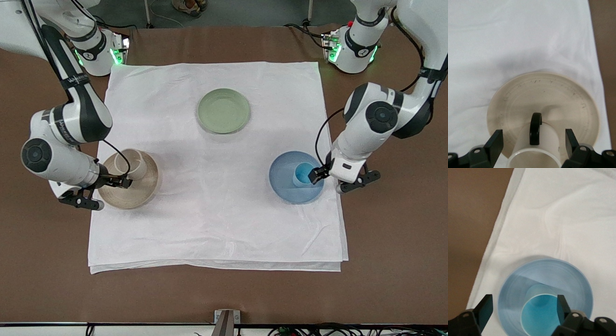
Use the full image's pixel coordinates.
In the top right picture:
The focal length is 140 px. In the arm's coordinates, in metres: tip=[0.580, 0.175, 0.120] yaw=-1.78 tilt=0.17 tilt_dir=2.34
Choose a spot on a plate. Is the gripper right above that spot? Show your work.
Plate: pixel (545, 91)
Going straight down, the gripper lands at: (542, 99)
Error right in the picture ≈ 0.007 m
Error up in the picture ≈ 0.018 m
Picture right, in the arm's axes = (cos(yaw), sin(yaw)) = (cos(-1.78), sin(-1.78)) = (-0.208, -0.978)
Picture up, in the arm's axes = (-sin(yaw), cos(yaw)) = (0.978, -0.208)
Move = error right · picture right + error up · picture up = 0.007 · (-0.208, -0.978) + 0.018 · (0.978, -0.208) = (0.016, -0.011) m
New position = tip + move = (0.580, 0.175) + (0.016, -0.011) = (0.596, 0.164) m
Distance to move = √(0.016² + (-0.011)²) = 0.019 m
Lined up (within 0.02 m)? 0.019 < 0.02, so yes
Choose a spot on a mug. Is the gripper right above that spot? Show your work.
Mug: pixel (549, 139)
Going straight down, the gripper lands at: (542, 99)
Error right in the picture ≈ 0.016 m
Error up in the picture ≈ -0.060 m
Picture right, in the arm's axes = (cos(yaw), sin(yaw)) = (cos(-1.78), sin(-1.78)) = (-0.208, -0.978)
Picture up, in the arm's axes = (-sin(yaw), cos(yaw)) = (0.978, -0.208)
Move = error right · picture right + error up · picture up = 0.016 · (-0.208, -0.978) + (-0.060) · (0.978, -0.208) = (-0.062, -0.003) m
New position = tip + move = (0.580, 0.175) + (-0.062, -0.003) = (0.518, 0.172) m
Distance to move = √((-0.062)² + (-0.003)²) = 0.062 m
Lined up (within 0.02 m)? 0.062 ≥ 0.02, so no
